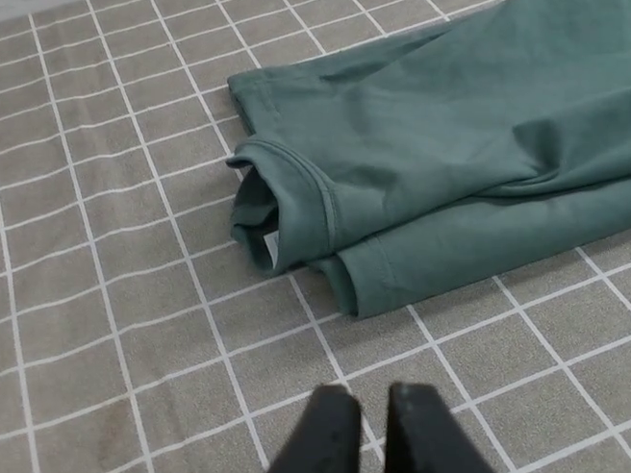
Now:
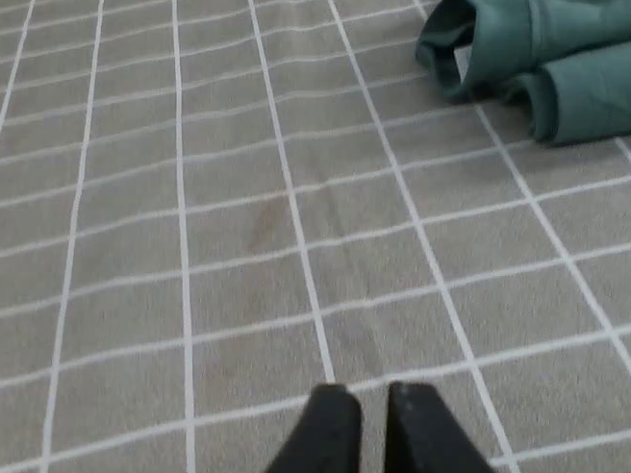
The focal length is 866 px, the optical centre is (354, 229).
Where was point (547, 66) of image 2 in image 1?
[343, 255]
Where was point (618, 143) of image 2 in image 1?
[410, 310]
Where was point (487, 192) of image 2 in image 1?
[305, 375]
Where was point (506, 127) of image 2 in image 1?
[318, 296]
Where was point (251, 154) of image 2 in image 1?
[90, 353]
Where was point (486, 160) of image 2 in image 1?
[302, 337]
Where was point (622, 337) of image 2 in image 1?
out of view
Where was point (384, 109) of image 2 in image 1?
[208, 285]
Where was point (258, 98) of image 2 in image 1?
[89, 282]
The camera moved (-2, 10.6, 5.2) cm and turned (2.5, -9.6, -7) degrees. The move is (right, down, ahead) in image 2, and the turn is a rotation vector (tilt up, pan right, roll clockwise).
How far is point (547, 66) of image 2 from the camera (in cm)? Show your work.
Same point in image 1: (343, 255)
Lens distortion: small
Without the rotation = (343, 255) rotated by (-2.5, 9.6, 7) degrees = (483, 301)
Parallax in y = 301 - 66 = 235 px
Pixels from centre = 301 - 229 = 72 px
Depth = (focal length × move down - pixels from centre × move ahead) / parallax = (866 × 10.6 - 72 × 5.2) / 235 = (9179.6 - 374.4) / 235 = 8805.2 / 235 = 37.5 cm
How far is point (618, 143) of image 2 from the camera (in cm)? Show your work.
Same point in image 1: (410, 310)
Lens distortion: small
Without the rotation = (410, 310) rotated by (-2.5, 9.6, 7) degrees = (546, 366)
Parallax in y = 366 - 143 = 223 px
Pixels from centre = 366 - 229 = 137 px
Depth = (focal length × move down - pixels from centre × move ahead) / parallax = (866 × 10.6 - 137 × 5.2) / 223 = (9179.6 - 712.4) / 223 = 8467.2 / 223 = 38.0 cm
